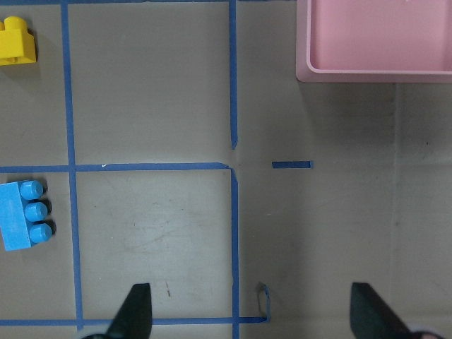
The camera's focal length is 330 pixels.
1. The blue block — depth (cm)?
around 45.8 centimetres
2. Which way to the blue block from the tool tip, left or right?
left
